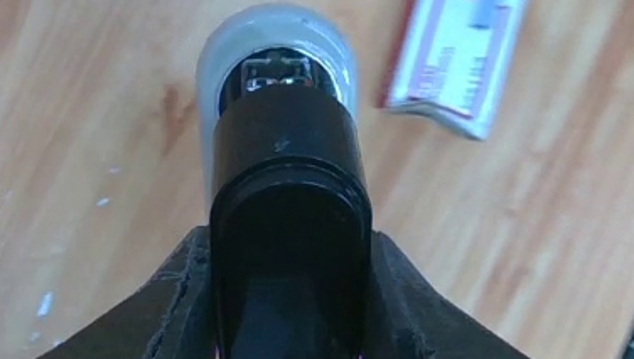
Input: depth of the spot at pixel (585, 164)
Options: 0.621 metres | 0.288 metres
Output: 0.288 metres
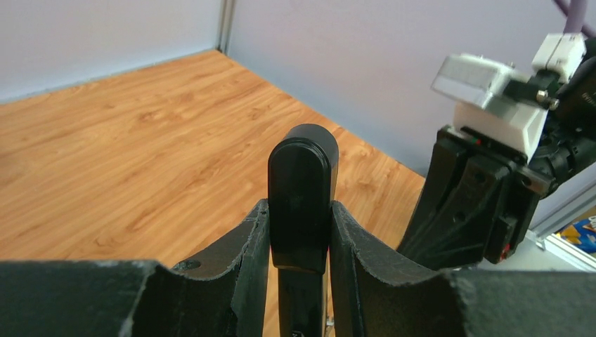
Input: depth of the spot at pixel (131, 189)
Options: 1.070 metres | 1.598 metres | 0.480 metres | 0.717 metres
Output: 0.480 metres
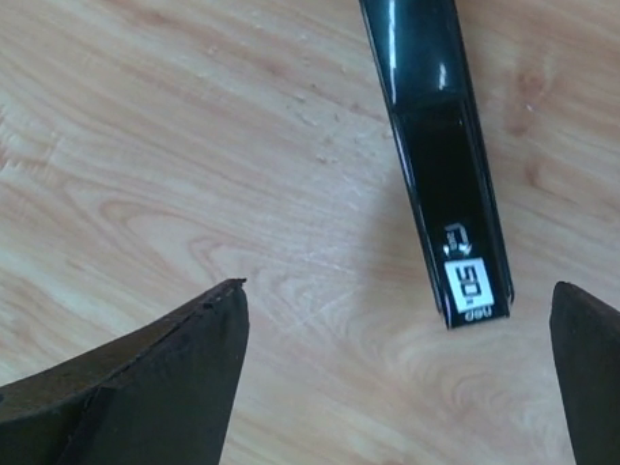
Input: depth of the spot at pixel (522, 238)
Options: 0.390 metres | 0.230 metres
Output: 0.230 metres
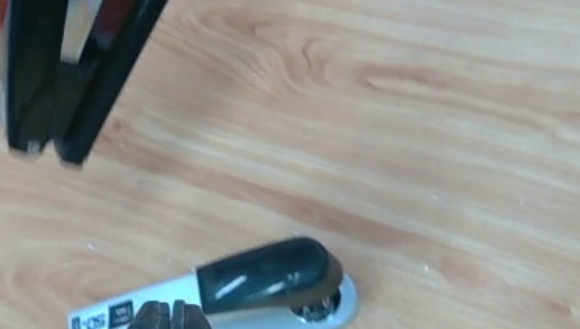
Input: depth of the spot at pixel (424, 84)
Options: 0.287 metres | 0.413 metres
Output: 0.413 metres
